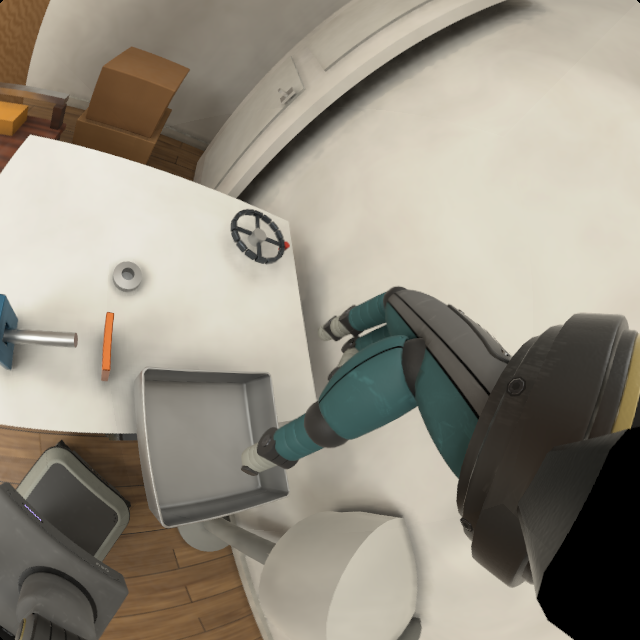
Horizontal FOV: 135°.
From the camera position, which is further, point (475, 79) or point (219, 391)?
point (475, 79)

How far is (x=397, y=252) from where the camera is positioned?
69.0 centimetres

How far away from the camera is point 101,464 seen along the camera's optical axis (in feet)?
2.660

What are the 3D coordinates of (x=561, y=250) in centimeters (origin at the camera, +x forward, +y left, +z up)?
(39.6, -50.6, 14.6)

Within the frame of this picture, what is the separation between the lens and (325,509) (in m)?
0.728

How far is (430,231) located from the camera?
627 millimetres

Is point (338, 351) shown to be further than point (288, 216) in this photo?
No

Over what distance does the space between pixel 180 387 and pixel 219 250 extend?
32.1 cm

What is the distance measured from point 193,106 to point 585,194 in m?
2.442

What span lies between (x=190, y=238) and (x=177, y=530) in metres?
1.334

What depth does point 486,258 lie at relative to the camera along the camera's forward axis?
1.710 feet

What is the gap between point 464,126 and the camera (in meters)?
0.560

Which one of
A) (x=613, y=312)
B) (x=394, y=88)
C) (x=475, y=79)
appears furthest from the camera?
(x=394, y=88)

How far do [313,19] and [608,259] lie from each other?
2.150 meters

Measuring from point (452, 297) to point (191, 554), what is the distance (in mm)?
1586

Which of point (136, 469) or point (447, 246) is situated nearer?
point (447, 246)

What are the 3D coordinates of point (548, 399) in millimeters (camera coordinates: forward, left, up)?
(29, -34, -12)

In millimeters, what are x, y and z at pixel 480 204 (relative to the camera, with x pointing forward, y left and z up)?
(535, -387, 279)

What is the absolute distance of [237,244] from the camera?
555 millimetres

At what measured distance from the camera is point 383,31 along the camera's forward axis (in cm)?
58.7

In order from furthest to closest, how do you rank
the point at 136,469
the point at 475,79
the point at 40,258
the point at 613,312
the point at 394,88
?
the point at 136,469 > the point at 394,88 > the point at 475,79 > the point at 613,312 > the point at 40,258

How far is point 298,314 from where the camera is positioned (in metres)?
0.696

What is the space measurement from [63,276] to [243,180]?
3.201 feet
